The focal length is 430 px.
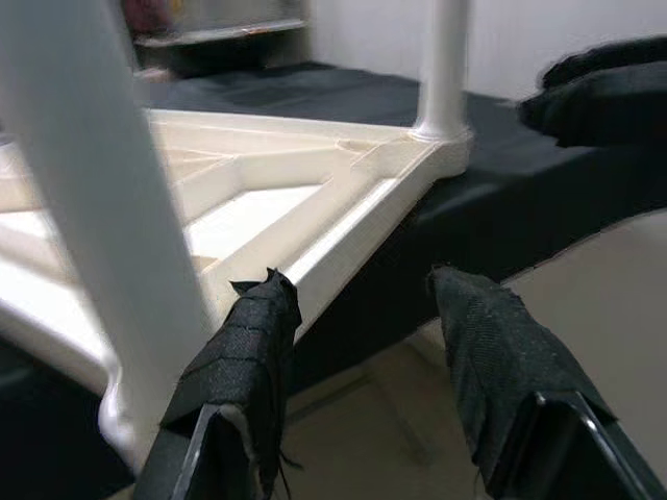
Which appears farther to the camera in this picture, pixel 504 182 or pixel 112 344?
pixel 504 182

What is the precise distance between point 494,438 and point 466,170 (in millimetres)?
344

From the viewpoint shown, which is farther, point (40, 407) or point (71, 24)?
point (40, 407)

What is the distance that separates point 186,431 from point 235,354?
0.045ft

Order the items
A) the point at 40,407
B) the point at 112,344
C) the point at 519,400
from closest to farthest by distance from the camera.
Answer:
the point at 519,400
the point at 112,344
the point at 40,407

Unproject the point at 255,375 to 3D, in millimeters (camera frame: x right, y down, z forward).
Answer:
(-13, 20, 68)

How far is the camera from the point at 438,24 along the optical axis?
34.1cm

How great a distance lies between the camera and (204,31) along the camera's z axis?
3.055 feet

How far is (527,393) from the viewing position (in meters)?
0.06

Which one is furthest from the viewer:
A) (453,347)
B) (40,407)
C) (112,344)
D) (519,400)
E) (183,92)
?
(183,92)

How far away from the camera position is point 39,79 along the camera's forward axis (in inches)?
3.80

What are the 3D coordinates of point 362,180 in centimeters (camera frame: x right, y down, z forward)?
(2.1, -5.6, 33.9)

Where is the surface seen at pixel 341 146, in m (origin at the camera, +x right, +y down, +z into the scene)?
(0.005, -0.097, 0.392)

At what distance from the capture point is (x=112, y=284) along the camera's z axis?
0.12 m

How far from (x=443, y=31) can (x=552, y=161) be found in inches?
6.03

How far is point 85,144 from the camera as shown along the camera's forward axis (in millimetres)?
105

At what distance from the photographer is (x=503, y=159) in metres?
0.40

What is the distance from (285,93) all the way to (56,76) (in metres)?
0.72

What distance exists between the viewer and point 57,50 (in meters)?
0.10

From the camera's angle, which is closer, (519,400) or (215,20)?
(519,400)

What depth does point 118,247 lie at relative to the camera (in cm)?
11.7

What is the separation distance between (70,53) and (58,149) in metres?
0.02
